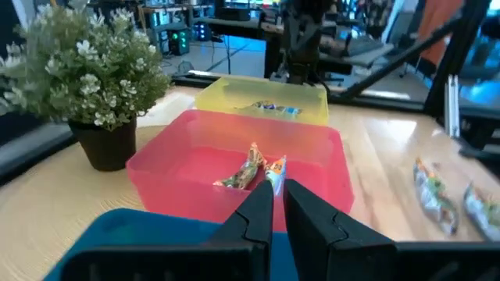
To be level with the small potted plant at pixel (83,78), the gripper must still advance 0.190 m.
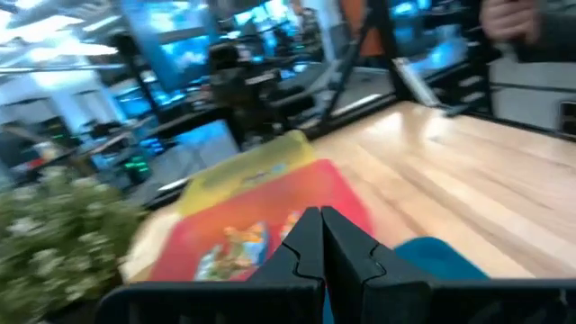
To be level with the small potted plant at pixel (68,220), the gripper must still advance 0.165 m.
